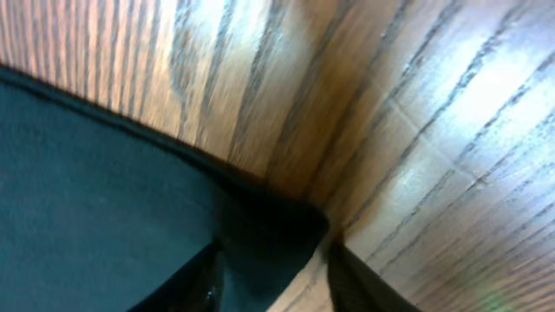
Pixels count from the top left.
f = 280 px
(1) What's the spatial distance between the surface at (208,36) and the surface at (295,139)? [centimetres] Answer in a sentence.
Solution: The surface at (208,36) and the surface at (295,139) are 3.3 centimeters apart.
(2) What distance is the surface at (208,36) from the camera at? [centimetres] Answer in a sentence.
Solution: The camera's distance to the surface at (208,36) comes out to 6.5 centimeters.
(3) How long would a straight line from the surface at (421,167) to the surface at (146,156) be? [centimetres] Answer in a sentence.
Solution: The straight-line distance between the surface at (421,167) and the surface at (146,156) is 7.8 centimeters.
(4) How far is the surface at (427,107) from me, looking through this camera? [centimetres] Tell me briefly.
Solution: The surface at (427,107) sits 6.5 centimeters from the camera.
